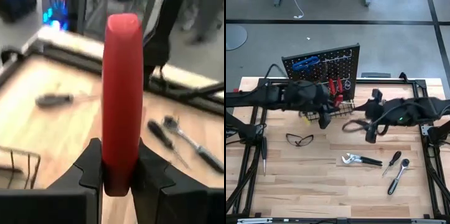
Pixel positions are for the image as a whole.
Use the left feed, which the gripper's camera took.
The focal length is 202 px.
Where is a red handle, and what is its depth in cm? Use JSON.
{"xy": [122, 93], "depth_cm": 6.6}
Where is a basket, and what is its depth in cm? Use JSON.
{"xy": [14, 164], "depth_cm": 42.8}
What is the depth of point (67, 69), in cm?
64.8
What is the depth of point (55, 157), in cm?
45.5
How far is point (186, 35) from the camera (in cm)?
267.4
